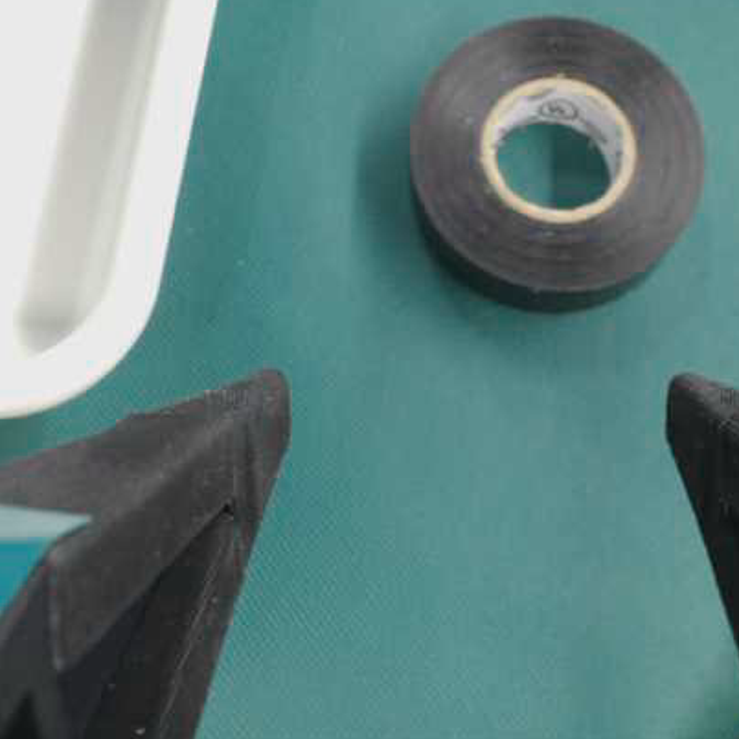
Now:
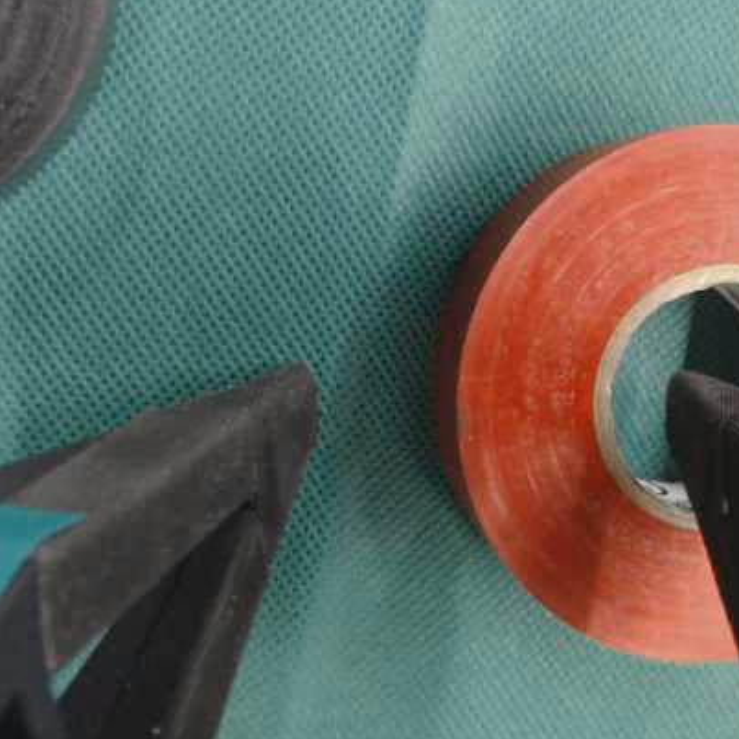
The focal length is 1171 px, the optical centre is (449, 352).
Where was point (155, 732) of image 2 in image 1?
on the gripper
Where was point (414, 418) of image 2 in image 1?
out of view
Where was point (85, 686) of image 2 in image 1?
on the gripper
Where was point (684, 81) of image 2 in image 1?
out of view
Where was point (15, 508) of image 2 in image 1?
on the gripper
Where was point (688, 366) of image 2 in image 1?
out of view
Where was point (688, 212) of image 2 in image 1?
out of view
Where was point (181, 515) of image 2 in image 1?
on the gripper
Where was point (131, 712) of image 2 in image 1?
on the gripper
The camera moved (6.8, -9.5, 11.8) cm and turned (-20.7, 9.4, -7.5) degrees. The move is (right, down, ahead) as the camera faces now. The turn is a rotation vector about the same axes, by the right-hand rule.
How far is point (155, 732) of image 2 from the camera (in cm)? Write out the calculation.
Same point in image 1: it moves with the camera, so can't triangulate
Estimated depth ≈ 12.4 cm
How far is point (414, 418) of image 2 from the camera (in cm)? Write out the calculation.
Same point in image 1: out of view, so can't triangulate
Estimated depth ≈ 16.8 cm
